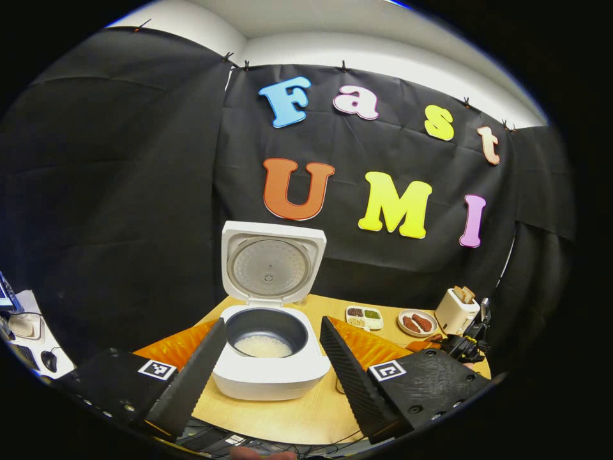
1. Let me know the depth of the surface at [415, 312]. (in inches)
About 29.8 inches.
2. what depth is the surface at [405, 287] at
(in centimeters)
About 90.5 centimeters.
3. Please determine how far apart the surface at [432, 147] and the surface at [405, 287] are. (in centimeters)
About 79.7 centimeters.
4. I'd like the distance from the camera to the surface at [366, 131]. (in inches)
About 33.4 inches.
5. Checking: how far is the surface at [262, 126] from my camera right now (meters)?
About 0.907 meters.
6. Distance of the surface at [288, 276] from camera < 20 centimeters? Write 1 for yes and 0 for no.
0
